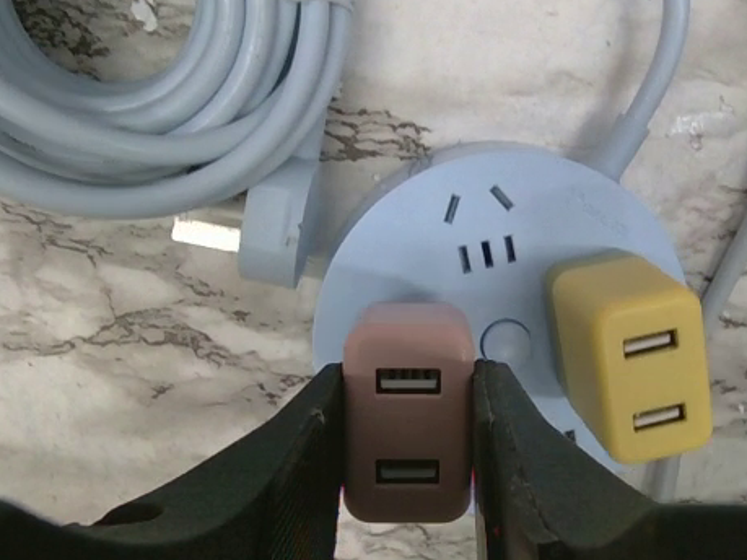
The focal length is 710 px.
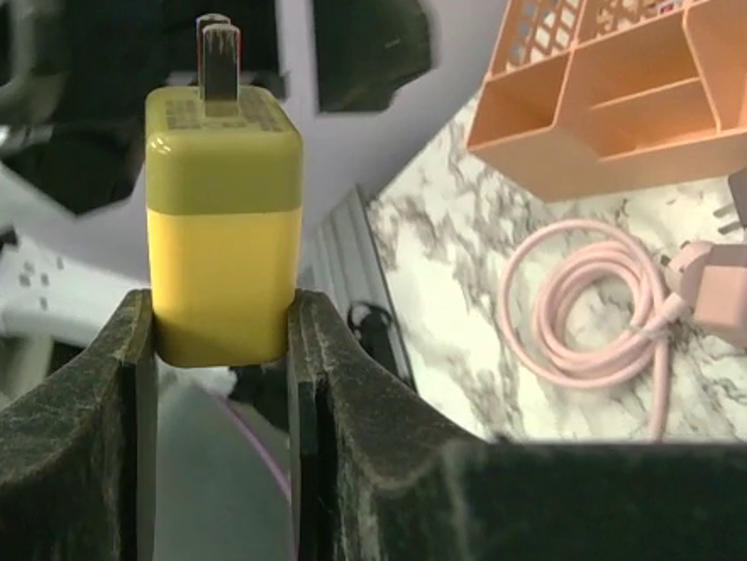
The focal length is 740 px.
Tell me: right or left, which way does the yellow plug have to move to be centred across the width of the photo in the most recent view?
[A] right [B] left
[A]
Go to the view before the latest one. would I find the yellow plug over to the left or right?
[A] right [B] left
[A]
